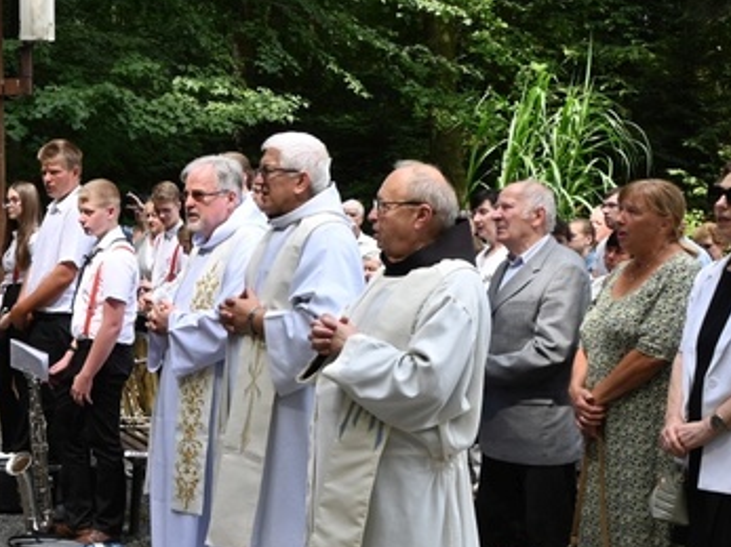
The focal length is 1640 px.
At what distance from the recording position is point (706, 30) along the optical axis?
22.6 metres

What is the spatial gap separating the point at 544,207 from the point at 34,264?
10.3 feet

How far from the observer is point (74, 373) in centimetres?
839

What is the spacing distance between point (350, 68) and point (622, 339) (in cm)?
1504

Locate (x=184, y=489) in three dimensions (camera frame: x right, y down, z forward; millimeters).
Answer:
(-733, 877, 6592)

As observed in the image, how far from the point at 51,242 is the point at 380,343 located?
160 inches

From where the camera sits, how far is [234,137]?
21.1m

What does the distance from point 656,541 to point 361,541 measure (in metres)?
1.58

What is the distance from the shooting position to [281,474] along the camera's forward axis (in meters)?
5.94

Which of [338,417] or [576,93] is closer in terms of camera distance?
[338,417]

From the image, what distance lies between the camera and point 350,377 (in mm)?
4736

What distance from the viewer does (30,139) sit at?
19.0m

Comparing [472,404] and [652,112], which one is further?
[652,112]

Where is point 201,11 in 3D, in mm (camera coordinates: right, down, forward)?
(-1875, -2991, 18729)

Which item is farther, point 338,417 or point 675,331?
point 675,331

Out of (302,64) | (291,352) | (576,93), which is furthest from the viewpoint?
(302,64)

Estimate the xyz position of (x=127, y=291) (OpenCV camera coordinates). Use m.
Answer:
(-1.15, 0.08, 7.85)

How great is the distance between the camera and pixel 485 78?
21586 millimetres

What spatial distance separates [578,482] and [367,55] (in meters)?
14.5

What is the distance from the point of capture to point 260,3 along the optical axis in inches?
765

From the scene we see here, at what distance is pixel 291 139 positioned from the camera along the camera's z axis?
19.5 ft

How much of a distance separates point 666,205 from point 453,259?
1.43 metres

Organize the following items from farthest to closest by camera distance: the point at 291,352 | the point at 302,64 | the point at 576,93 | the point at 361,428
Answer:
1. the point at 302,64
2. the point at 576,93
3. the point at 291,352
4. the point at 361,428
